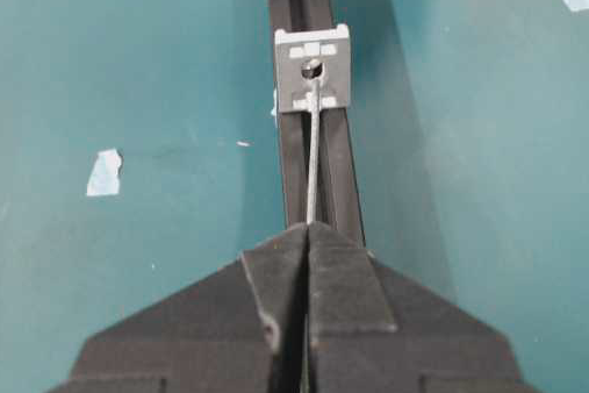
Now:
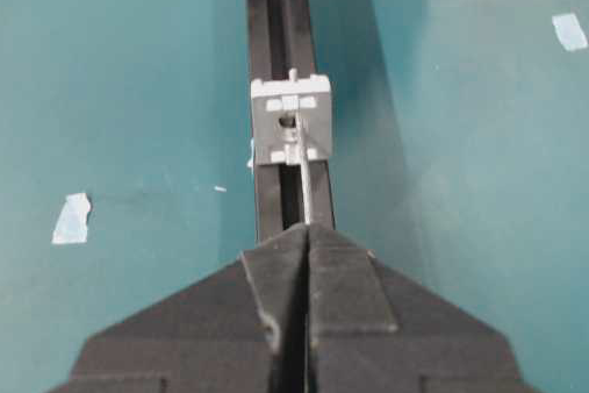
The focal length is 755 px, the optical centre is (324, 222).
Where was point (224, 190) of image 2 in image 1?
[247, 145]
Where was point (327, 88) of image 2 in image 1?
[346, 35]
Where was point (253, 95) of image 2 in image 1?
[277, 43]
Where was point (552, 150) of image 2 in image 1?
[558, 104]
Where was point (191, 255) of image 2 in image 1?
[216, 204]
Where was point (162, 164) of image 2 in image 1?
[187, 121]
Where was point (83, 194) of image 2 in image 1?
[113, 150]
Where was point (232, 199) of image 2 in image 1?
[255, 152]
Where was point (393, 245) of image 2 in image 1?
[407, 193]
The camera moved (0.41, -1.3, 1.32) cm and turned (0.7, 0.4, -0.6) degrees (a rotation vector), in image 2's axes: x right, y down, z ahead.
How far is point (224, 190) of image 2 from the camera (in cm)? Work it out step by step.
In image 1: (247, 145)
Lens distortion: small
With the camera's turn undone = (247, 145) rotated by (-0.7, -0.4, 0.6) degrees = (243, 153)
Parallax in y = 153 - 190 = -37 px
Pixels from centre = 153 - 222 = -69 px
Depth = (focal length * move down - pixels from centre * move ahead) / parallax = (755 * (-1.3) - (-69) * 1.32) / (-37) = (-981.5 - (-91.08)) / (-37) = -890.42 / (-37) = 24.1 cm
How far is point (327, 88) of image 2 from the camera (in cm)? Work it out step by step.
In image 1: (346, 35)
Lens distortion: small
With the camera's turn undone = (346, 35) rotated by (-0.7, -0.4, 0.6) degrees = (343, 45)
Parallax in y = 45 - 88 = -43 px
Pixels from centre = 45 - 222 = -177 px
Depth = (focal length * move down - pixels from centre * move ahead) / parallax = (755 * (-1.3) - (-177) * 1.32) / (-43) = (-981.5 - (-233.64)) / (-43) = -747.86 / (-43) = 17.4 cm
